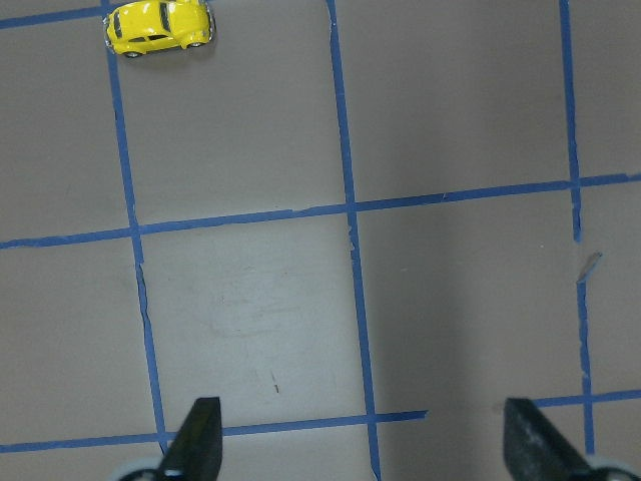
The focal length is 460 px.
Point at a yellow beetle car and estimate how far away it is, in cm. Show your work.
Pixel: (143, 27)
Edge pixels: (104, 34), (212, 16)
Apparent size = sqrt((212 - 104)^2 + (34 - 16)^2) = 109 px
True size ≈ 11.2 cm
Depth = focal length * true size / apparent size = 460 * 11.2 / 109 = 47.3 cm
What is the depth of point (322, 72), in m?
0.500
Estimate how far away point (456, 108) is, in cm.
49.8
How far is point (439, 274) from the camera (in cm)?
51.3
